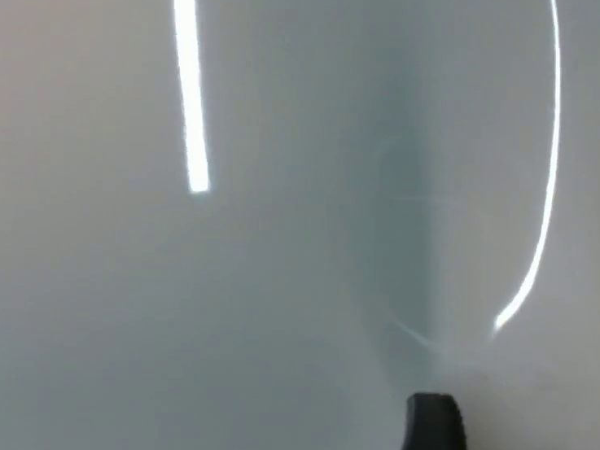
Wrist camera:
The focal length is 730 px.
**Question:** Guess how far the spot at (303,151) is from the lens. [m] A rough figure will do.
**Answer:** 0.15 m

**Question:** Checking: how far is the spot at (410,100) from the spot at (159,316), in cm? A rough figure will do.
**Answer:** 7 cm

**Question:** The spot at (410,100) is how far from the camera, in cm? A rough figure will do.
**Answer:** 15 cm

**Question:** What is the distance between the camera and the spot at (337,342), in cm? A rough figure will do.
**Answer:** 15 cm

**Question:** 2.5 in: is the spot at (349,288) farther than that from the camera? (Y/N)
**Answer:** Y

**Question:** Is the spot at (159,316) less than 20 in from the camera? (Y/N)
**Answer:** Y

